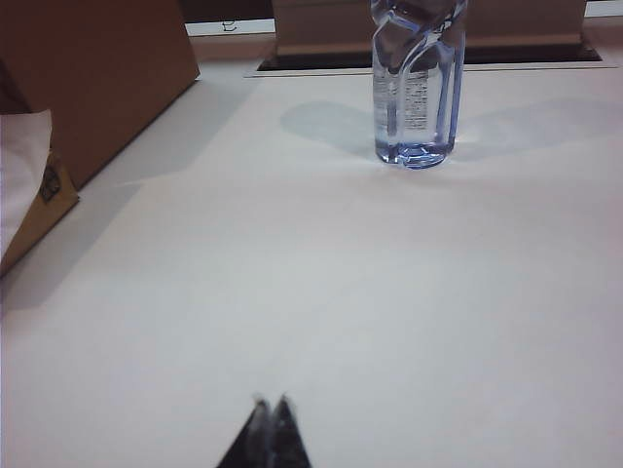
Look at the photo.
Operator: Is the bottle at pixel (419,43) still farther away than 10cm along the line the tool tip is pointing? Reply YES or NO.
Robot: YES
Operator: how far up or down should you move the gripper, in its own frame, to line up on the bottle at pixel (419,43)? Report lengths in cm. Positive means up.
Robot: 3.6
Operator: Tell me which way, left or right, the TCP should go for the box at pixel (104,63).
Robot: left
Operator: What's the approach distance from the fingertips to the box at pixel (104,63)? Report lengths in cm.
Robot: 33.6
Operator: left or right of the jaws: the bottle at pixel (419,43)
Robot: right
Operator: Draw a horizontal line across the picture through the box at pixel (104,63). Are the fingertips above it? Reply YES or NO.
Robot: NO
